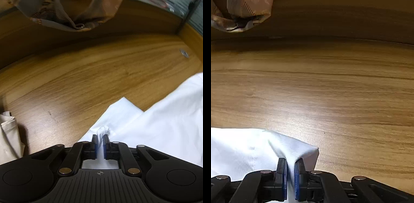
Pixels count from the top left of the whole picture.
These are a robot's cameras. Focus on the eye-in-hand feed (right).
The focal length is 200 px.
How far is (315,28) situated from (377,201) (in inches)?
14.44

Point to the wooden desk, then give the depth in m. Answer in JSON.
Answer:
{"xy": [349, 99], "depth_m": 0.299}

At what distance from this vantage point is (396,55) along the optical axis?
1.101ft

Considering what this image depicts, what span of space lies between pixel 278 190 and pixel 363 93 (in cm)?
24.0

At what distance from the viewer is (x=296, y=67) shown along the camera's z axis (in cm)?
35.0

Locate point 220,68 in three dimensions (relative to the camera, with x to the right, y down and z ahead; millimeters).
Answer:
(-190, -72, 393)

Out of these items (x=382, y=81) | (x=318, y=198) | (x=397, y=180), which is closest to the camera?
(x=318, y=198)

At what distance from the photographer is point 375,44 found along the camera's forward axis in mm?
356

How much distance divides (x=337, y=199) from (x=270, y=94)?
0.875ft

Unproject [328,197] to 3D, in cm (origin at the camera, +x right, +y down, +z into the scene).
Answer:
(0.7, 3.6, 7.1)

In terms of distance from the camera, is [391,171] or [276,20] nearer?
[391,171]

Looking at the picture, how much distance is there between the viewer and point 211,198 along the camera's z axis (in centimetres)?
6.3

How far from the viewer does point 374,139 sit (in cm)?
25.9

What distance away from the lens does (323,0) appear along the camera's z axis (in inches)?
13.20

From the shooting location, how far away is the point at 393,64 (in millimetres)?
325

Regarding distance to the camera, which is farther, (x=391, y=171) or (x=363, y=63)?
(x=363, y=63)

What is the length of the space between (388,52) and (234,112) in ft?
0.931

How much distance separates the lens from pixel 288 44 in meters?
0.389
